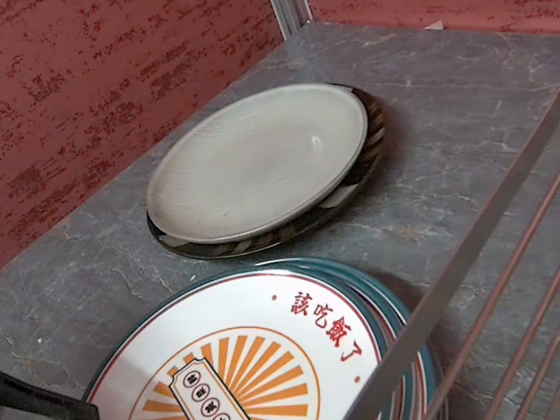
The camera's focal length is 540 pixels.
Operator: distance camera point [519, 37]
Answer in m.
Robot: 0.521 m.
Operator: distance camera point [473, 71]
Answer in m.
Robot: 0.507 m.
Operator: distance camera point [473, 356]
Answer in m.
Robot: 0.303 m.
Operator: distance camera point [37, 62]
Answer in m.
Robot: 0.598 m.
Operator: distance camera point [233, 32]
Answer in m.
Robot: 0.749 m.
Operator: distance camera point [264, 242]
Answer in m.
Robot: 0.400 m.
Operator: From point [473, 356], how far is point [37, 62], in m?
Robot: 0.529 m.
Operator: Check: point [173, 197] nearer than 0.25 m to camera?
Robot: No.
